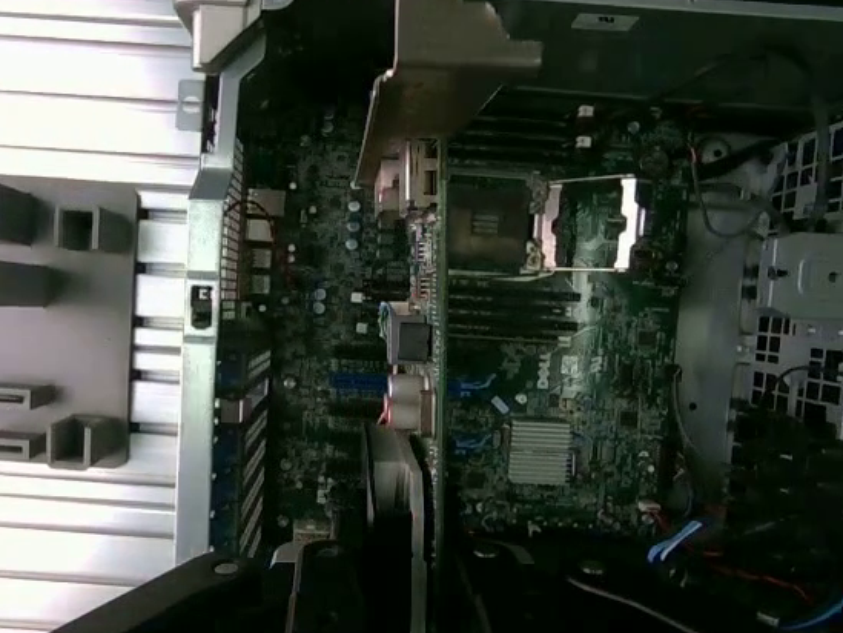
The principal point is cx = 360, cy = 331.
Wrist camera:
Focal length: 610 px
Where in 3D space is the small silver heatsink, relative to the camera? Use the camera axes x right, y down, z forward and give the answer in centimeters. (12.6, 8.5, 42.6)
